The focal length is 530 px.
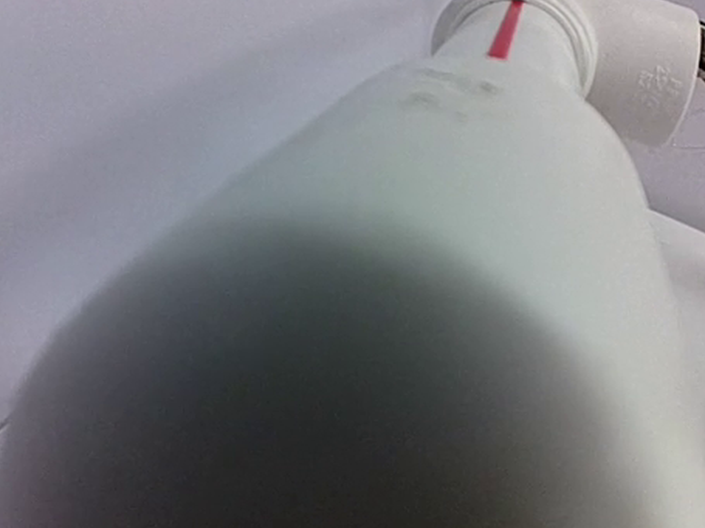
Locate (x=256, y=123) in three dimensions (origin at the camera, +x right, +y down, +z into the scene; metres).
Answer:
(-0.121, -0.179, 0.648)

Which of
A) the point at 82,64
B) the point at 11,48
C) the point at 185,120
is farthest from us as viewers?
the point at 185,120

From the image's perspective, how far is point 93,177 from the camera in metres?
0.490

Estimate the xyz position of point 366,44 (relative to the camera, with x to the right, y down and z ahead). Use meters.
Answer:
(0.021, -0.335, 0.759)

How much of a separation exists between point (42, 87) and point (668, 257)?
2.679 ft

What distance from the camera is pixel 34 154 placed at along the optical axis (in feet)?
1.402

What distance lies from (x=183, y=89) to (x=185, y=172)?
0.098m

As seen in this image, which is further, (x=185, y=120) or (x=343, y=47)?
(x=343, y=47)

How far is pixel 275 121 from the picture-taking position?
67.3 centimetres

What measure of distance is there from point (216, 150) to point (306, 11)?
0.221 metres

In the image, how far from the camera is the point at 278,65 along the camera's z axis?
2.088ft

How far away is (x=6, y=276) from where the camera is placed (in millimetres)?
442

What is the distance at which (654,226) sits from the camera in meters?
0.756

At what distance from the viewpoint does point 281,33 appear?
2.033ft

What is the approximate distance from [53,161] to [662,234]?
83.4 cm

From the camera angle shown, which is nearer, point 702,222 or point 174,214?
point 174,214

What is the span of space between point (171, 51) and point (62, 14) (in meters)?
0.132

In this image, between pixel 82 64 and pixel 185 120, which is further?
pixel 185 120

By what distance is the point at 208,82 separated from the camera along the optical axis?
562 mm

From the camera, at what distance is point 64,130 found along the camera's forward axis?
0.443m

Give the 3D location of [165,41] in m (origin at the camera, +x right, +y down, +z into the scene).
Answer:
(-0.195, -0.234, 0.496)

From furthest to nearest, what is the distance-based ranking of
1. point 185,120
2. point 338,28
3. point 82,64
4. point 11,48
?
1. point 338,28
2. point 185,120
3. point 82,64
4. point 11,48

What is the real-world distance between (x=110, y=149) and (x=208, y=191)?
0.493 ft
